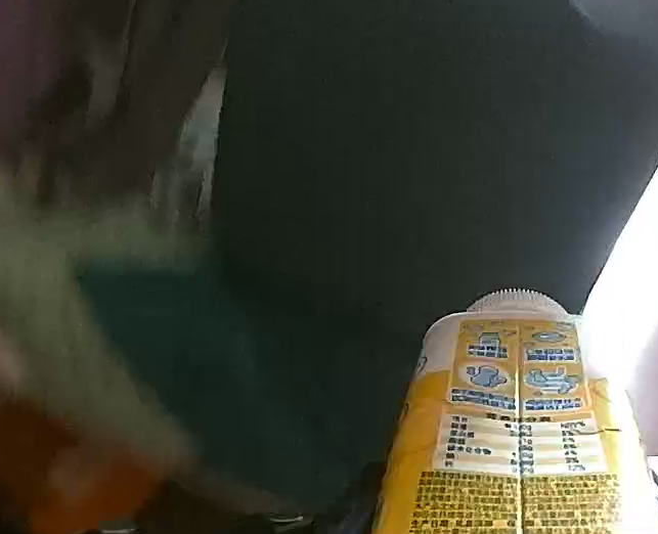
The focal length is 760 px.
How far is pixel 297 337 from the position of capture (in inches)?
13.80

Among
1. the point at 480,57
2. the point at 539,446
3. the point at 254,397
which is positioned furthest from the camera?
the point at 254,397

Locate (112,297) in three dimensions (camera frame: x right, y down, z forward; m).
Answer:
(-0.105, 0.013, 0.357)

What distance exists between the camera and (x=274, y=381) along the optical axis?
34.2 centimetres

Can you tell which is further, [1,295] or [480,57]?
[1,295]

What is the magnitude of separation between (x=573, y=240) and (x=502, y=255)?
31mm

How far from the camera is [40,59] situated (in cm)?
35.6

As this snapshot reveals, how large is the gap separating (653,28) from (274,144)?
16.4 centimetres

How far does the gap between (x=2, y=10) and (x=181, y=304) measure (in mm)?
168

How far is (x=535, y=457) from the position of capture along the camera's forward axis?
0.105 m

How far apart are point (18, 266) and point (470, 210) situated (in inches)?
8.71

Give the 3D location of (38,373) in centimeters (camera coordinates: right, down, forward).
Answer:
(-14.9, 5.1, 36.7)

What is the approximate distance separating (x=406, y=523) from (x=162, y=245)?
30.1cm

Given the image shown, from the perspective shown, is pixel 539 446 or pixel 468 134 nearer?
pixel 539 446

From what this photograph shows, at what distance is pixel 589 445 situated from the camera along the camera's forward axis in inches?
4.14

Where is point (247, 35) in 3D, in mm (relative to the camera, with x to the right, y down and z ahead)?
(-37, -97, 314)

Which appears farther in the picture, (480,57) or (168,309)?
(168,309)

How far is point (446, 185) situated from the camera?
0.311 m

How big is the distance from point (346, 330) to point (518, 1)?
16.6 cm

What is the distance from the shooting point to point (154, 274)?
366 millimetres

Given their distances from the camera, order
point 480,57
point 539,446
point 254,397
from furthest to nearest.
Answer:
point 254,397
point 480,57
point 539,446

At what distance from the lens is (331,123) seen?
0.316m

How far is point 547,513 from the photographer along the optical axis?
0.310 feet
